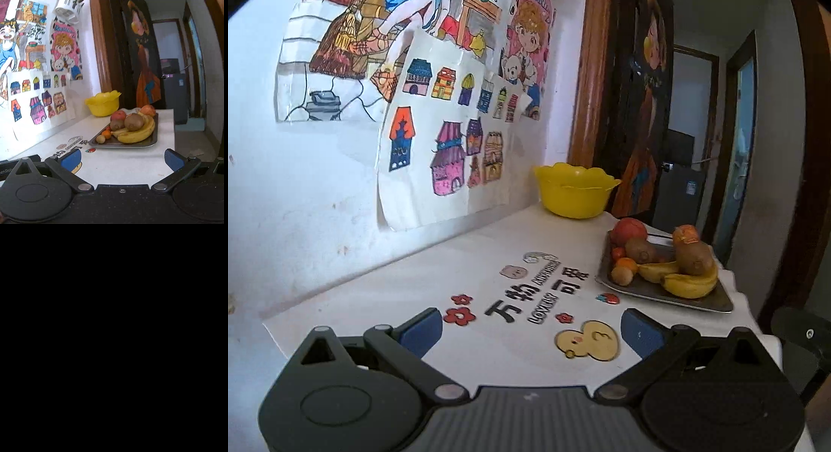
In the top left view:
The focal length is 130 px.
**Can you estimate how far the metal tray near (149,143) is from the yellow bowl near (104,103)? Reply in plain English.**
Just about 0.381 m.

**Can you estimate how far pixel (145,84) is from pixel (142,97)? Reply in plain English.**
Just about 0.150 m.

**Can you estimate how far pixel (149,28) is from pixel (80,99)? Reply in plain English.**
Just about 1.349 m.

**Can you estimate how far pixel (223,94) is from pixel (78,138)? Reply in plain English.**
Just about 1.211 m.

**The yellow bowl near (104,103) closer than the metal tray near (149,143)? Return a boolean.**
False

